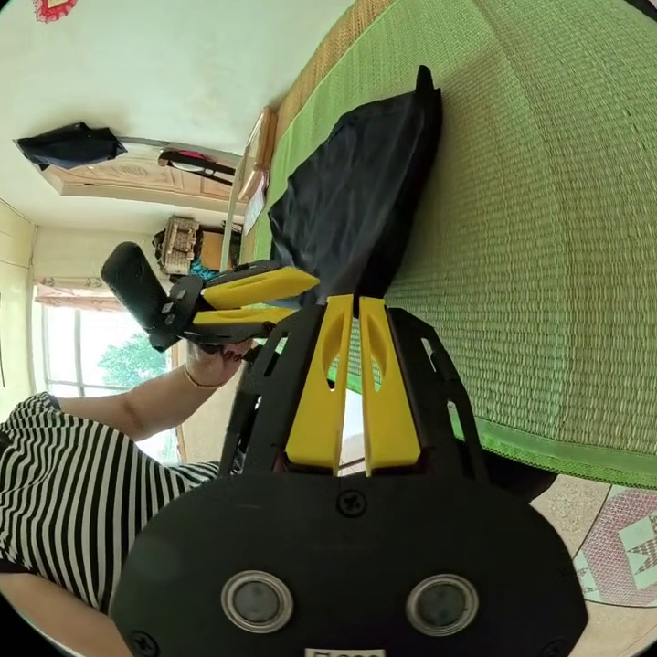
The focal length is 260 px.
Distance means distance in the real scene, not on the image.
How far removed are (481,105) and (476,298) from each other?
21.0cm

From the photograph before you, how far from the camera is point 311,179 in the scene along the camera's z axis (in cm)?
53.1

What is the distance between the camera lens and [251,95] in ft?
2.734

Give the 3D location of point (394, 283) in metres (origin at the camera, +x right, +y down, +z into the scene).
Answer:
(0.079, -0.054, 0.299)

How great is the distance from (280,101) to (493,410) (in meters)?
1.354

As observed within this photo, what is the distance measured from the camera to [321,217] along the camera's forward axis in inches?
19.03

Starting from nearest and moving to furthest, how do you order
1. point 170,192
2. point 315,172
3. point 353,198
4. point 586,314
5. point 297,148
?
point 586,314
point 353,198
point 315,172
point 297,148
point 170,192

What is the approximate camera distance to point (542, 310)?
0.486ft

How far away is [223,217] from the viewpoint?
2.304 metres

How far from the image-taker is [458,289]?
0.724ft

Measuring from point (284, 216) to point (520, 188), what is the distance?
61.8 centimetres

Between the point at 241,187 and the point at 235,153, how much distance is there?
39.5 cm

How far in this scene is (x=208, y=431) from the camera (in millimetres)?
3233

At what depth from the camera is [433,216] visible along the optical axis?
244mm

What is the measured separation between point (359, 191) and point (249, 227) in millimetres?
940

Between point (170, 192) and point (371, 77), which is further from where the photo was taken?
point (170, 192)

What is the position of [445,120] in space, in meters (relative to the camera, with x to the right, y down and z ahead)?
(0.132, -0.242, 0.216)

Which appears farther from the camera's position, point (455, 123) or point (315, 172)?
point (315, 172)

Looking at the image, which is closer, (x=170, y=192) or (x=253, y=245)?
(x=253, y=245)

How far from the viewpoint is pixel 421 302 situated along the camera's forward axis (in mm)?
262

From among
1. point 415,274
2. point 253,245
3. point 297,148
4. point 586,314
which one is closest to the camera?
point 586,314

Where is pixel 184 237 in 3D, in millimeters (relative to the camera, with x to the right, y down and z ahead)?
(-1478, -882, 2276)

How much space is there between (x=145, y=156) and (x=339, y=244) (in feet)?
5.903
